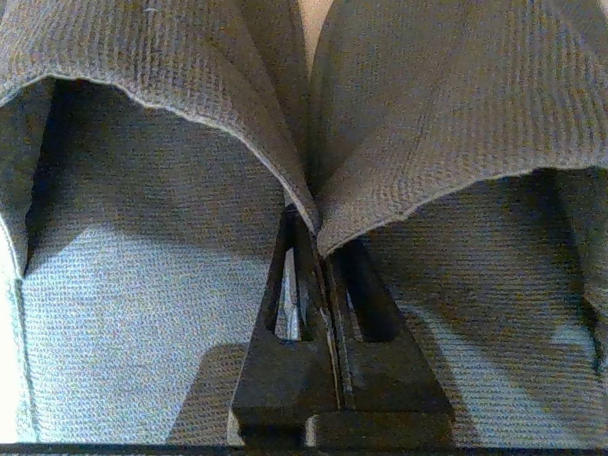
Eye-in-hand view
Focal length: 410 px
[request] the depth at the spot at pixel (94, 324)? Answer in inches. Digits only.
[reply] 5.2
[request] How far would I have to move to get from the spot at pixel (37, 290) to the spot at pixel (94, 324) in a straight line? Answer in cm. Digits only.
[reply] 2.4
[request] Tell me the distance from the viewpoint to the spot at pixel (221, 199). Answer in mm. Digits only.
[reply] 139
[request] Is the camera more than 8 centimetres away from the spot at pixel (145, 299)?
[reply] Yes.
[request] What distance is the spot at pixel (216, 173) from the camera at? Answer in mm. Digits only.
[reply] 138
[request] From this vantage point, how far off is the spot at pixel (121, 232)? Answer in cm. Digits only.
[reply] 13.5
